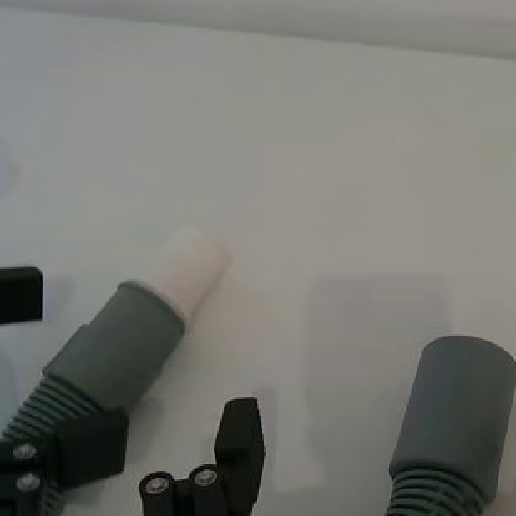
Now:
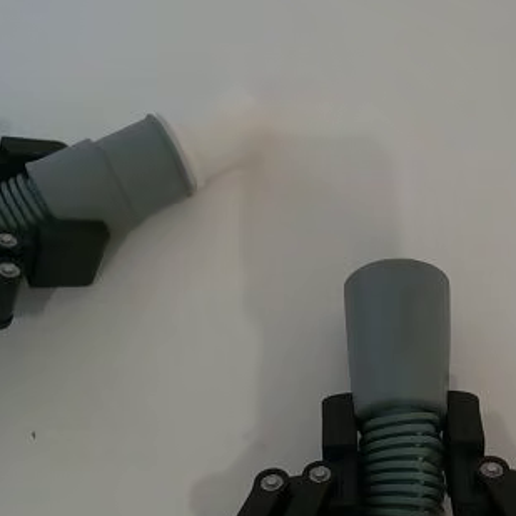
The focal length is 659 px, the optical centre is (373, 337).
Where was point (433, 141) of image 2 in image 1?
[398, 261]
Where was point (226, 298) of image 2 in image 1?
hidden
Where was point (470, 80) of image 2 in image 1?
[422, 201]
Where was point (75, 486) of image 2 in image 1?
out of view
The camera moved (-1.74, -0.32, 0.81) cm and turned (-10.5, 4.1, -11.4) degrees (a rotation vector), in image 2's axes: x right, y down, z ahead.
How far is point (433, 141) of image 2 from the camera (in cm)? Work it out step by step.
Same point in image 1: (398, 261)
Lens distortion: small
With the camera's turn undone = (398, 261) rotated by (10.5, -4.1, 11.4) degrees = (378, 137)
Parallax in x = 378 - 433 = -55 px
Pixels from centre = 378 - 373 = 5 px
Depth = (focal length * move right - pixels from centre * move ahead) / parallax = (659 * (-1.74) - 5 * 0.81) / (-55) = (-1146.66 - 4.05) / (-55) = -1150.71 / (-55) = 20.9 cm
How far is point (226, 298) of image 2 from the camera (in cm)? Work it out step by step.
Same point in image 1: hidden, so can't triangulate
Depth by eye ~ 18.8 cm
